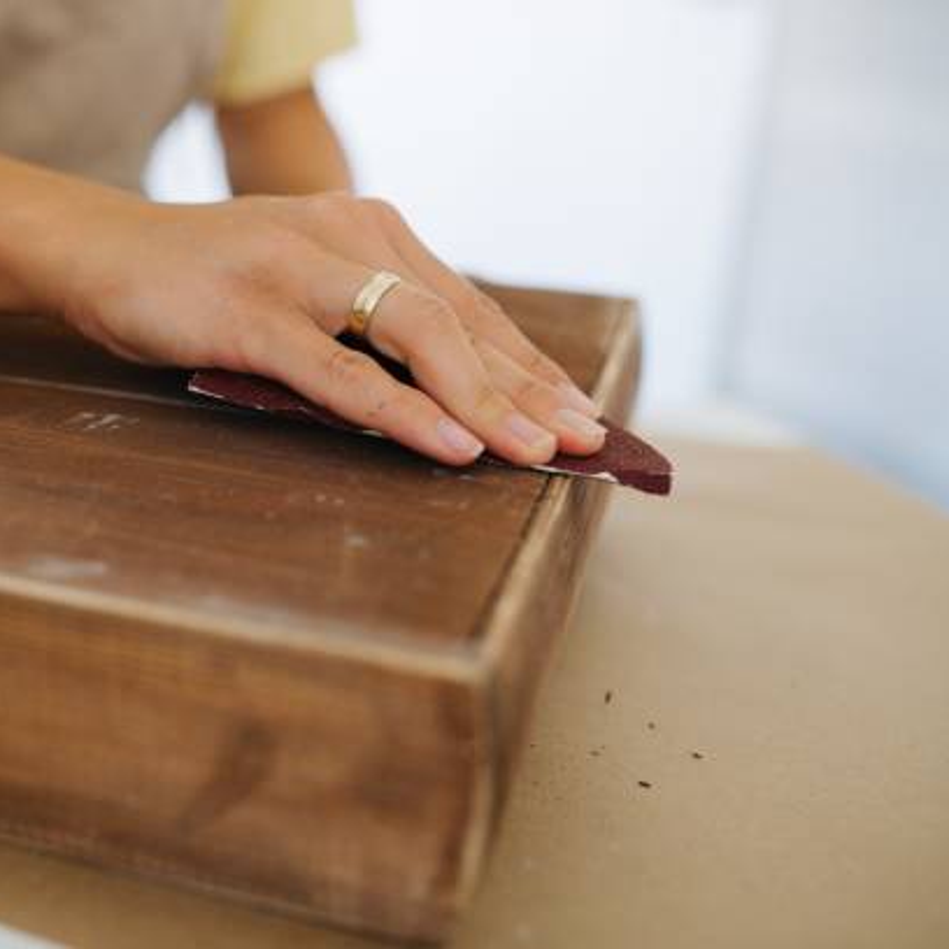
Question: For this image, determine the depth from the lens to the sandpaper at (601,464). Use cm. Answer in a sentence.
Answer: From the lens, the sandpaper at (601,464) is about 57.5 cm away.

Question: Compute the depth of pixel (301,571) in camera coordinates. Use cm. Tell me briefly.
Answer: From the lens, pixel (301,571) is about 49.6 cm away.

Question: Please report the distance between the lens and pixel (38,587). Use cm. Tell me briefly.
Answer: In camera coordinates, pixel (38,587) has a depth of 48.2 cm.

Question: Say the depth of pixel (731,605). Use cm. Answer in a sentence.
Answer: In this image, the depth of pixel (731,605) is roughly 68.9 cm.

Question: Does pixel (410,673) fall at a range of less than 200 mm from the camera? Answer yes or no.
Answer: no

